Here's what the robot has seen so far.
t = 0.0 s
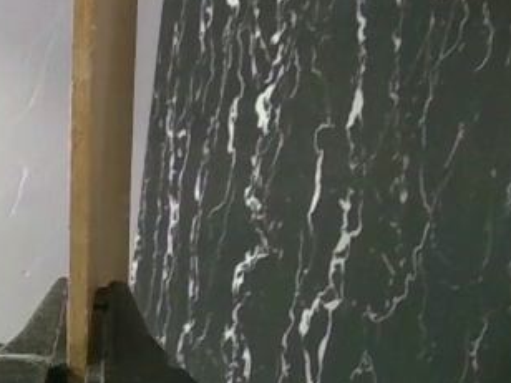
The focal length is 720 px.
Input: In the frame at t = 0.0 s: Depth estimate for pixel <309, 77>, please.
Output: 58.6 cm
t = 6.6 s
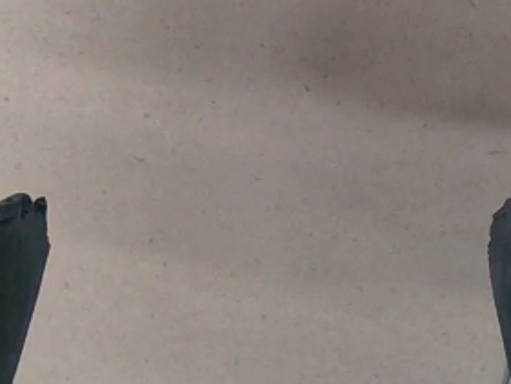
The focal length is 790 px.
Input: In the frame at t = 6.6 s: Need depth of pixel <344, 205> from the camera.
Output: 21.0 cm
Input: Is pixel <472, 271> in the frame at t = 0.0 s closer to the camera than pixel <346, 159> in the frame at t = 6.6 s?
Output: nope
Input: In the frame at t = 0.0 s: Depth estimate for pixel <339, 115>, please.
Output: 54.7 cm
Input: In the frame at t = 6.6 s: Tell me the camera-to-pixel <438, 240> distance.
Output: 20.8 cm
